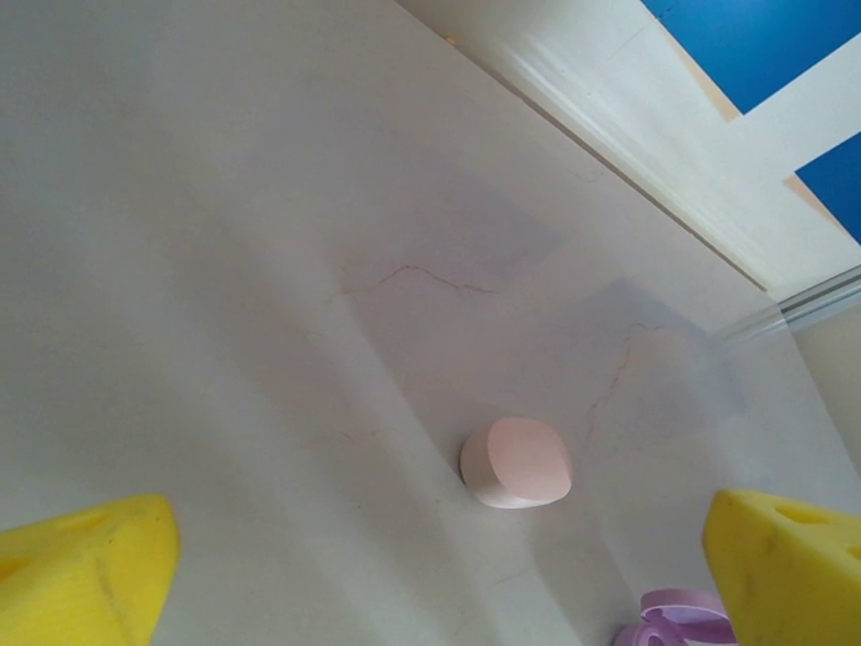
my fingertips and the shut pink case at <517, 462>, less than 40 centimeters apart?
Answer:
yes
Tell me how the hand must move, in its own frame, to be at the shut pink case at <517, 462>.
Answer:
right 3.7 centimeters; down 9.1 centimeters; forward 12.1 centimeters
